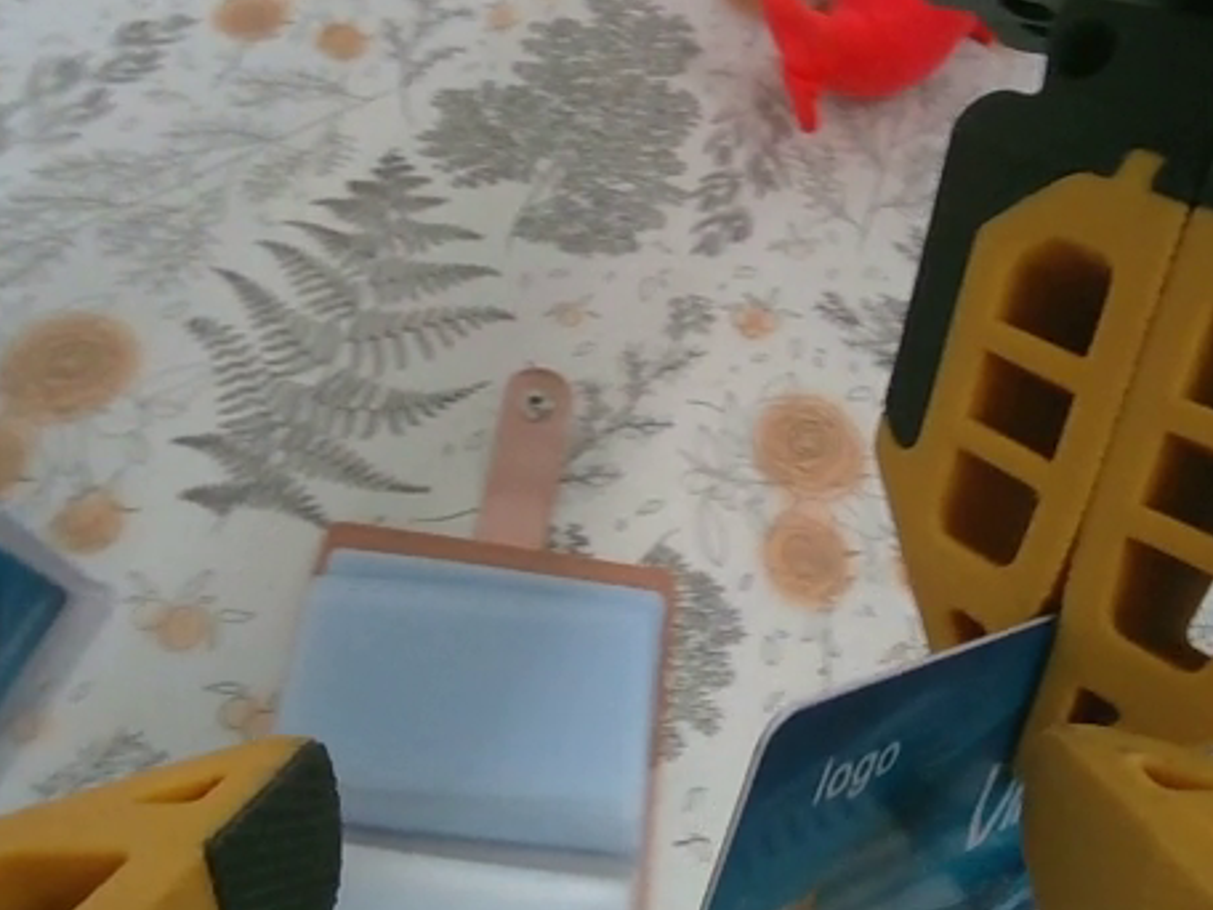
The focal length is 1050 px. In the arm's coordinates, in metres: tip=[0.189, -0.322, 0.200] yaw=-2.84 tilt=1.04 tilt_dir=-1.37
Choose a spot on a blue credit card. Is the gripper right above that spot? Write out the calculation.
Blue credit card: pixel (881, 863)
Going straight down, the gripper lands at: (677, 784)
Error right in the picture ≈ 0.020 m
Error up in the picture ≈ -0.005 m
Picture right, in the arm's axes = (cos(yaw), sin(yaw)) = (cos(-2.84), sin(-2.84)) = (-0.955, -0.297)
Picture up, in the arm's axes = (-sin(yaw), cos(yaw)) = (0.297, -0.955)
Move = error right · picture right + error up · picture up = 0.020 · (-0.955, -0.297) + (-0.005) · (0.297, -0.955) = (-0.021, -0.001) m
Goal = tip + move = (0.189, -0.322) + (-0.021, -0.001) = (0.168, -0.323) m
Distance to move = √((-0.021)² + (-0.001)²) = 0.021 m
Lined up (within 0.02 m)? 0.021 ≥ 0.02, so no
